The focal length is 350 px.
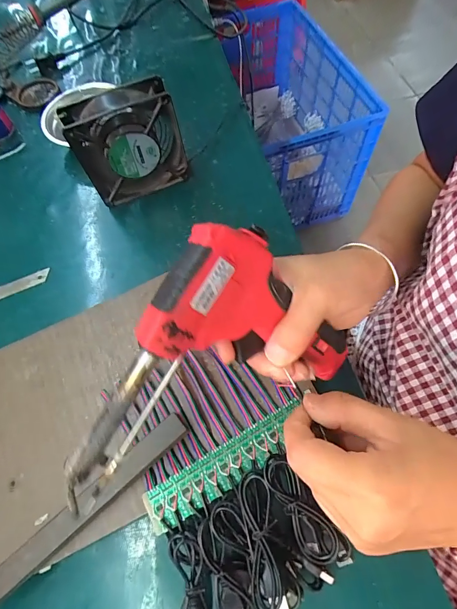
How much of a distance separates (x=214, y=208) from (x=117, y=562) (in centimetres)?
37.8

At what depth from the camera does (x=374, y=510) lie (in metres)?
0.170

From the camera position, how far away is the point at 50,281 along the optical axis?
16.52 inches

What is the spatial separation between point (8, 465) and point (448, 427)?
37.6 cm

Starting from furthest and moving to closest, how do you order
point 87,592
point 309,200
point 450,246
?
point 309,200 > point 87,592 > point 450,246

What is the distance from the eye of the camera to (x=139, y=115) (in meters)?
0.390

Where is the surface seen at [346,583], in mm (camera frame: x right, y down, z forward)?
(94, 220, 276)

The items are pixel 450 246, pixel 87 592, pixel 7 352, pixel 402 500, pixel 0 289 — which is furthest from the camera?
pixel 0 289

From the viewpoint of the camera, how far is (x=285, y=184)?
105.5 centimetres

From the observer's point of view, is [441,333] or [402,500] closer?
[402,500]

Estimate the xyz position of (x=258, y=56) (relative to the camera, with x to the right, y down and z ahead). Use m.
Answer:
(0.110, -0.900, 1.269)

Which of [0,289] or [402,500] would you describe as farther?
[0,289]

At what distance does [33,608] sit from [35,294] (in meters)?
0.296

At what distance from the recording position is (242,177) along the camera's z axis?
1.577 feet

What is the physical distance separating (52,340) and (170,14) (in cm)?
60.7

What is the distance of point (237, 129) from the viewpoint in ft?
1.684

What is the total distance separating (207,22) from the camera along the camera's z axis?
65.6cm

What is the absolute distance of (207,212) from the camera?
1.432 ft

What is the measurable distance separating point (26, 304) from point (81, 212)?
0.463 ft

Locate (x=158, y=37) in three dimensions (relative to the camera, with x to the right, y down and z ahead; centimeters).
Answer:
(-12.0, -45.7, 59.6)

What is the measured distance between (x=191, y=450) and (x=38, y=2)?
91.1 centimetres

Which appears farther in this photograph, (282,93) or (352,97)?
(282,93)

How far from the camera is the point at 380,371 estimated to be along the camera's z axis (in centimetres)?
35.1
